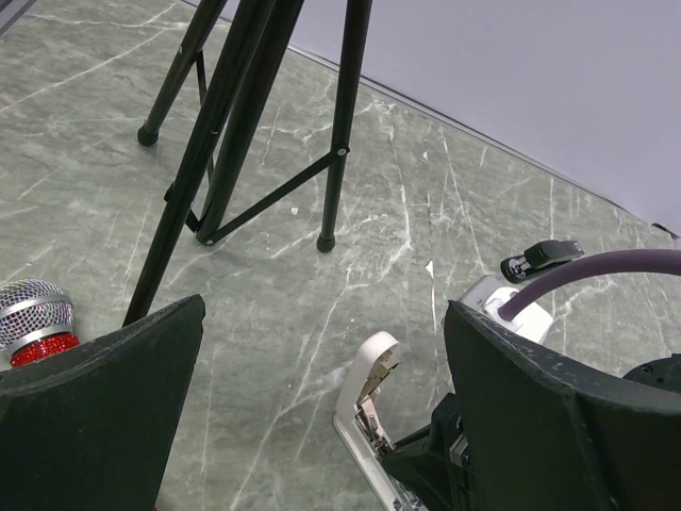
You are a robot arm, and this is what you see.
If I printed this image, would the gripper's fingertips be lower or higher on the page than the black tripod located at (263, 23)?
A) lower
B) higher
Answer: A
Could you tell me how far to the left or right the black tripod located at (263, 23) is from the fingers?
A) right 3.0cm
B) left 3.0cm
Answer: B
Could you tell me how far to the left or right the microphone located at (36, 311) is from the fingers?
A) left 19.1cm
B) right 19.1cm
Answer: A
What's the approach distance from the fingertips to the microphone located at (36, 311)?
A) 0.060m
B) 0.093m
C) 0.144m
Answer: A
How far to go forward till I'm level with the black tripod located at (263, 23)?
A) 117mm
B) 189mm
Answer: A
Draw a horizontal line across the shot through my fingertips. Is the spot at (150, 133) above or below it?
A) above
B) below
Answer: A
